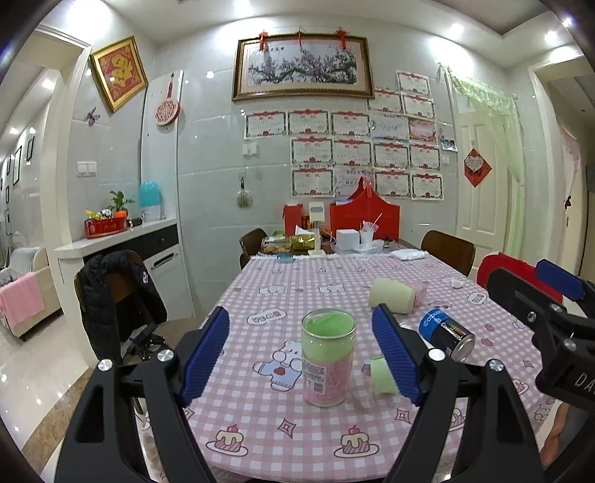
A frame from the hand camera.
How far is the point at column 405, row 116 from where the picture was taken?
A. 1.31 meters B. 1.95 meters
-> A. 1.31 meters
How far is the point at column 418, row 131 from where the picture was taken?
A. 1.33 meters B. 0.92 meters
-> A. 1.33 meters
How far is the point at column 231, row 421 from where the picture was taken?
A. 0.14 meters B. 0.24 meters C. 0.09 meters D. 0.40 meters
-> B. 0.24 meters
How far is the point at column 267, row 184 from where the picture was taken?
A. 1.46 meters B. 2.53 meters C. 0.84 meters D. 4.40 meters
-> A. 1.46 meters
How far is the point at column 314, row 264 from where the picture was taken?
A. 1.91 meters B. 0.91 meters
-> B. 0.91 meters
